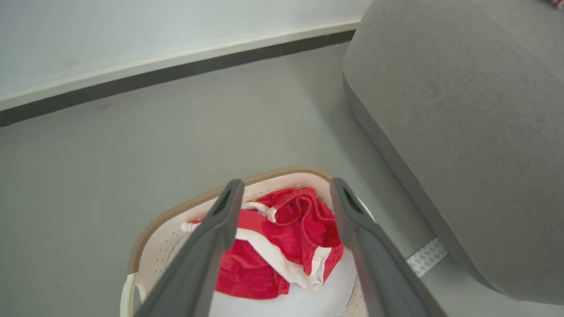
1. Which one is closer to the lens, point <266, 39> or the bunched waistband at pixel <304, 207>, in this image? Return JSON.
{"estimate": "bunched waistband at pixel <304, 207>"}
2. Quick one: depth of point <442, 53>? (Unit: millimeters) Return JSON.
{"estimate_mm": 288}
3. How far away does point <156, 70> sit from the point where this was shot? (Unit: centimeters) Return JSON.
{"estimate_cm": 49.5}
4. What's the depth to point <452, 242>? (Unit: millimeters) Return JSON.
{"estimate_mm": 390}
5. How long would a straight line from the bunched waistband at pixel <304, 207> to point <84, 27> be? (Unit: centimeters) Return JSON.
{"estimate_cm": 50.5}
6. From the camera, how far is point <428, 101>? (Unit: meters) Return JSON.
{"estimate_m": 0.322}
